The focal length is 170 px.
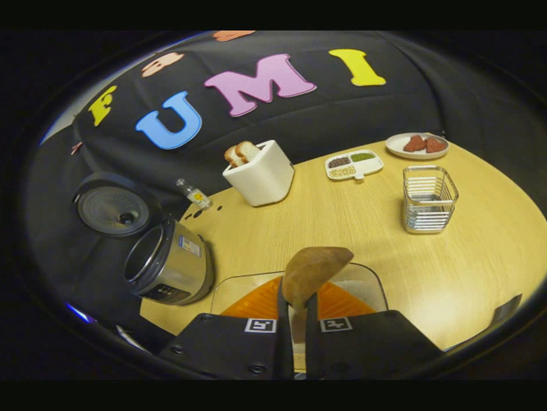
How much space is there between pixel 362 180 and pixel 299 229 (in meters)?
0.199

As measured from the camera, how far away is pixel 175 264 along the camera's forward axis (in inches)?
9.60

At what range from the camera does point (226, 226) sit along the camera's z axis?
0.493 metres

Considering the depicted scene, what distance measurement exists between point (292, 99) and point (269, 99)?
7.8cm

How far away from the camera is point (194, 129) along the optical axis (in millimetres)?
592

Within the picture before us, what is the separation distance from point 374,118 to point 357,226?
21.27 inches

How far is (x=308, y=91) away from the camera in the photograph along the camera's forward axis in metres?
0.460

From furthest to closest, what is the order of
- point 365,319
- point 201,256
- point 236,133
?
point 236,133, point 201,256, point 365,319

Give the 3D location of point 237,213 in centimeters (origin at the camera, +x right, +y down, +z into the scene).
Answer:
(-11.1, 2.7, 52.0)

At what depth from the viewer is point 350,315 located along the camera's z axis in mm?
69

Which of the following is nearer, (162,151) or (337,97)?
(337,97)

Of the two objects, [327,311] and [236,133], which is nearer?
[327,311]

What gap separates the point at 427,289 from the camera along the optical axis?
121 millimetres

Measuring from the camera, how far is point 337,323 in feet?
0.193

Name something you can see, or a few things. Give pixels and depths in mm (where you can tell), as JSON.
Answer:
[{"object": "plate", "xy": [416, 145], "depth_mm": 332}, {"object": "rice dish", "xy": [374, 286]}, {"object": "spoon", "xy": [312, 271], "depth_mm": 97}]

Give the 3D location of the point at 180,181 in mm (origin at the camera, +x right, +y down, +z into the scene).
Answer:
(-384, -117, 618)

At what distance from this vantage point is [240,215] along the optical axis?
503mm

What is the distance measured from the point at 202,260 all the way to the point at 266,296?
0.260 metres
